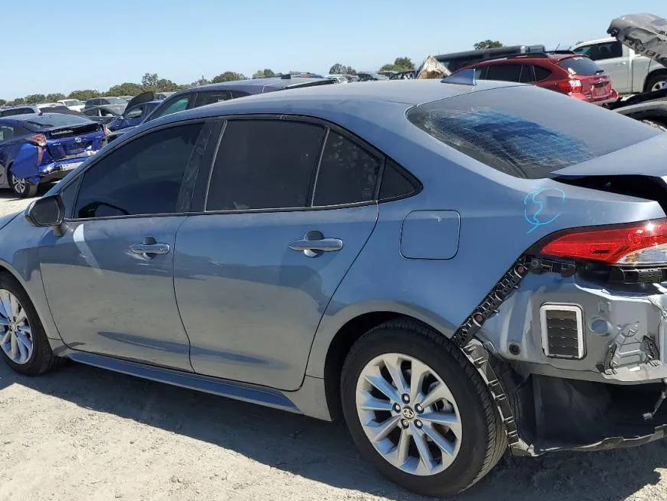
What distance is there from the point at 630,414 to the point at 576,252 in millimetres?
730

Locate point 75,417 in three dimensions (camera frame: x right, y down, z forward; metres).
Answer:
(-1.52, 0.99, 4.60)

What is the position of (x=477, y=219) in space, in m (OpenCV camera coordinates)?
(0.55, -0.12, 2.96)

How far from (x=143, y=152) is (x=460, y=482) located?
253cm

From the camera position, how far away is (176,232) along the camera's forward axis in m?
4.04

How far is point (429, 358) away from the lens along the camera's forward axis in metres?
3.06

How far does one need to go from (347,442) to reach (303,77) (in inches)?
407

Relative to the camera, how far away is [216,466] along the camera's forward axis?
3.84m

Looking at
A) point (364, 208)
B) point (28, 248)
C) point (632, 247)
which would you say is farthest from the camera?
point (28, 248)

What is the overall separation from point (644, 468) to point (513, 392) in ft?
2.96

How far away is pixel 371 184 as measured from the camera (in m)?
3.35

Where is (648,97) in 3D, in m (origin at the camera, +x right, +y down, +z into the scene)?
(3.70, -1.80, 9.00)

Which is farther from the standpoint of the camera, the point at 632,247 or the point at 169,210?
the point at 169,210

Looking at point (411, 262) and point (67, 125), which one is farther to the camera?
point (67, 125)

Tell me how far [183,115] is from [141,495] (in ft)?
6.61

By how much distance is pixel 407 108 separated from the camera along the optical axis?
349 centimetres

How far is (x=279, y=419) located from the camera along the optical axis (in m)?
4.30

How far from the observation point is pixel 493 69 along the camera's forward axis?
16.8m

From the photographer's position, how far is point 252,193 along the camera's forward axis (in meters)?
3.82

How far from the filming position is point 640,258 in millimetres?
2699

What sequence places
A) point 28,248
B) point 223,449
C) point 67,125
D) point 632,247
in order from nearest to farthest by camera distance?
point 632,247, point 223,449, point 28,248, point 67,125

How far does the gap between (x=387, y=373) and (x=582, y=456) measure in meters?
1.07

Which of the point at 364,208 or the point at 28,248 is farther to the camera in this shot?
the point at 28,248
